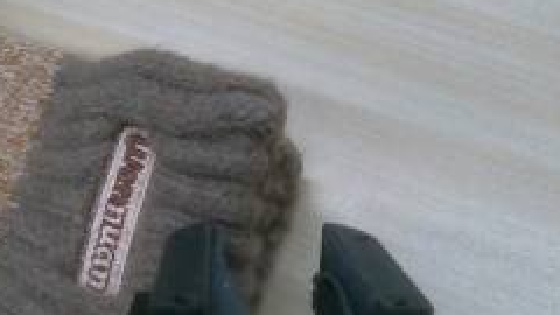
the small woven label end-to-end length: 4.1cm
Euclidean distance the small woven label at x=117, y=206 to the darker ribbed cuff at x=183, y=136: 2.2cm
